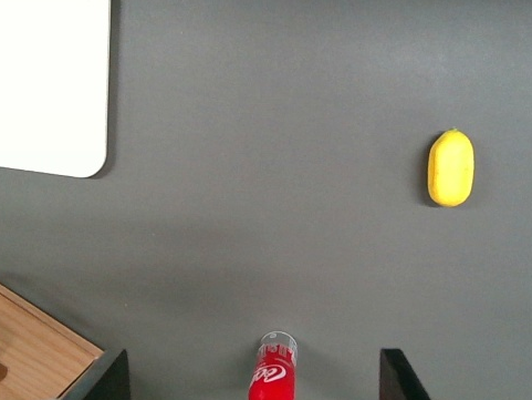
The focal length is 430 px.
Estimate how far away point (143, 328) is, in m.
0.599
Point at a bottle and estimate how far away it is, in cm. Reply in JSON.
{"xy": [272, 390], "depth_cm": 46.4}
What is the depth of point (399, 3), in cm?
48.2
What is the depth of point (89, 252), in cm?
58.0
